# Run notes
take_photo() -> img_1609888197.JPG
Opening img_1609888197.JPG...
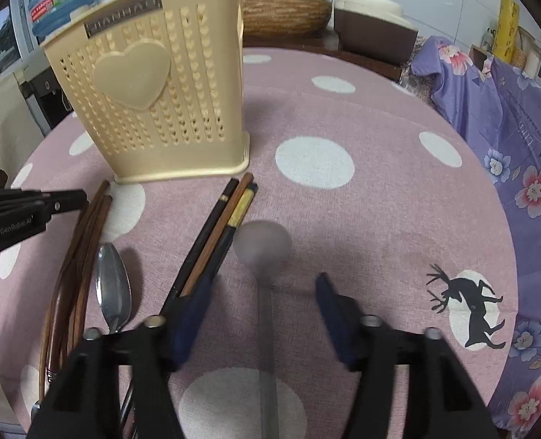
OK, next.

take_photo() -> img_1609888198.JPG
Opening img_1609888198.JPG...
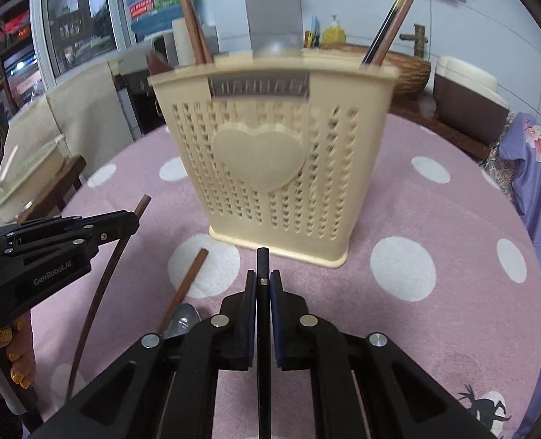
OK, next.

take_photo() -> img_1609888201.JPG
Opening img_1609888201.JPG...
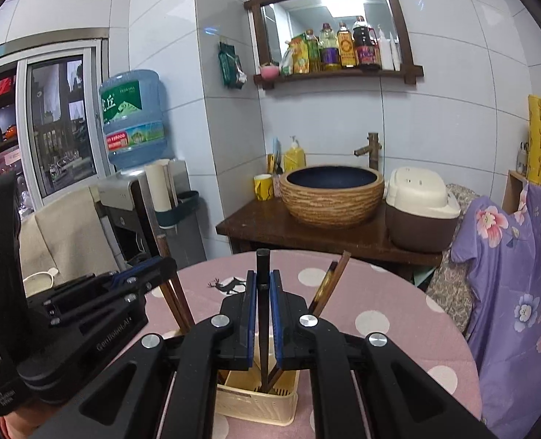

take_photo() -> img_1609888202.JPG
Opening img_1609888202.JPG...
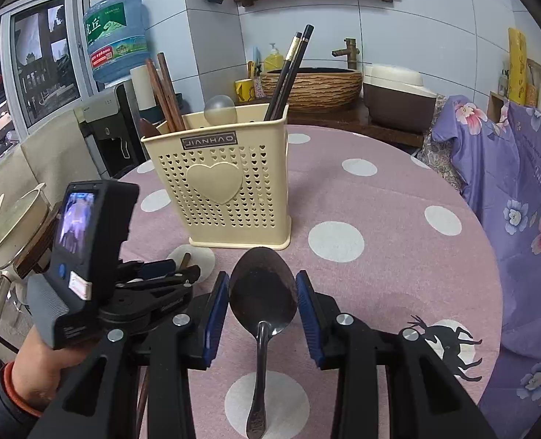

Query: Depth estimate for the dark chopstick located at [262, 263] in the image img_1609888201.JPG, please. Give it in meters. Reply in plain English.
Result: Close to 0.118 m.
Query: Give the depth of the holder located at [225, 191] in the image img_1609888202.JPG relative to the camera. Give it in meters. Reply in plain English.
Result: The camera is 0.218 m from the holder located at [225, 191] in the image img_1609888202.JPG.
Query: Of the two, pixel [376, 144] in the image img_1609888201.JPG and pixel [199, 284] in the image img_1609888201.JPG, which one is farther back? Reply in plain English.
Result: That's pixel [376, 144] in the image img_1609888201.JPG.
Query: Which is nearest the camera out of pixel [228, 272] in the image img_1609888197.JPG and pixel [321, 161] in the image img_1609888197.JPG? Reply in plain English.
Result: Pixel [228, 272] in the image img_1609888197.JPG, it seems.
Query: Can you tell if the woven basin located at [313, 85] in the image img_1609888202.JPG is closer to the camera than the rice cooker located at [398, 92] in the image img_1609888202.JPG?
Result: No.
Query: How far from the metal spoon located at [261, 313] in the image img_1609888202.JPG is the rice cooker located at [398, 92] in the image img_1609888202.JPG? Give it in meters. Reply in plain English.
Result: Somewhere around 0.615 m.
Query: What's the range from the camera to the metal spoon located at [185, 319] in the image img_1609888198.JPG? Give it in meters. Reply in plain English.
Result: 0.138 m or so.
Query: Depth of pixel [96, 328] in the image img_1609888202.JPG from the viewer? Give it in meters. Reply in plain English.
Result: Somewhere near 0.095 m.
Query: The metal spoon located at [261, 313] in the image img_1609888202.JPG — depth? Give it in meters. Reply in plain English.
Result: The depth is 0.113 m.
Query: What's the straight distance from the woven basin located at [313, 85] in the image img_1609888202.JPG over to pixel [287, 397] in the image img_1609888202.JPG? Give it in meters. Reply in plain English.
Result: roughly 0.723 m
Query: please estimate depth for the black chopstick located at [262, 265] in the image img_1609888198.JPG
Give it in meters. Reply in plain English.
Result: Somewhere near 0.129 m.
